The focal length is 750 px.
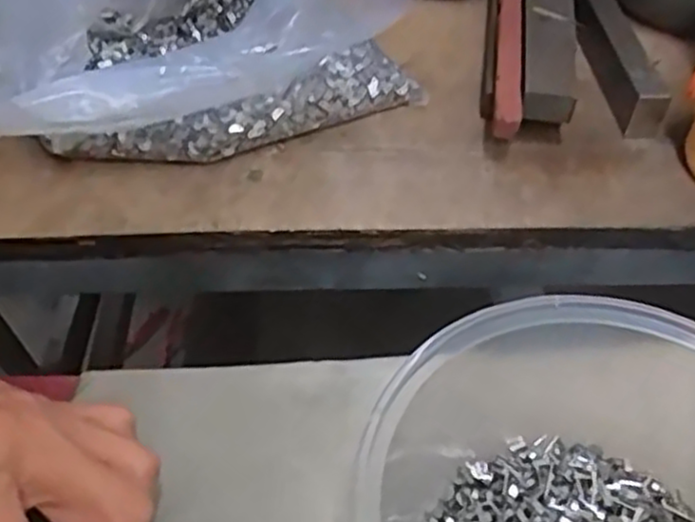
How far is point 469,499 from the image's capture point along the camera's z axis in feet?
0.85

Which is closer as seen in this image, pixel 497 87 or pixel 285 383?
pixel 285 383

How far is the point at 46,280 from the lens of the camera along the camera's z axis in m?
0.36

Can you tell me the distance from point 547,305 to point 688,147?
6.19 inches

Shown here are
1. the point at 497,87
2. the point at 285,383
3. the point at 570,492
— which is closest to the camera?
the point at 570,492

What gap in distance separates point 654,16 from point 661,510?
29.7 cm

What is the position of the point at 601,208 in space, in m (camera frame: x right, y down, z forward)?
(0.113, -0.023, 0.331)

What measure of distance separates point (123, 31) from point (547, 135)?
0.705ft

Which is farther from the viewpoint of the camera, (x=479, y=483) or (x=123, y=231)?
(x=123, y=231)

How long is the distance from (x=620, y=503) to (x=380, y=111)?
0.21 metres

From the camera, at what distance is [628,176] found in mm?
342

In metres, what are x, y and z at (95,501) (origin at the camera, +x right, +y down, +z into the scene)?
(-0.073, 0.070, 0.222)

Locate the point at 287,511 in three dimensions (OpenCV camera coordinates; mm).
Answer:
(-21, 86, 260)

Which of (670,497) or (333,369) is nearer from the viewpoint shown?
(670,497)

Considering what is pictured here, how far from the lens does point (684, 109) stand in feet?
1.13

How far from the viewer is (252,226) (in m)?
0.32

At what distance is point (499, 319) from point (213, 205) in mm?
145

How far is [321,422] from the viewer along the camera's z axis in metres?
0.29

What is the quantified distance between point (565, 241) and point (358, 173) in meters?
0.10

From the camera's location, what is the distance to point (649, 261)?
34.3cm

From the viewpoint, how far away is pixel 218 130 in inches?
13.08

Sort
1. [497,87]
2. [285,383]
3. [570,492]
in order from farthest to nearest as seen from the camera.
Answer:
[497,87]
[285,383]
[570,492]

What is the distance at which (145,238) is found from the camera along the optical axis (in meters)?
0.32
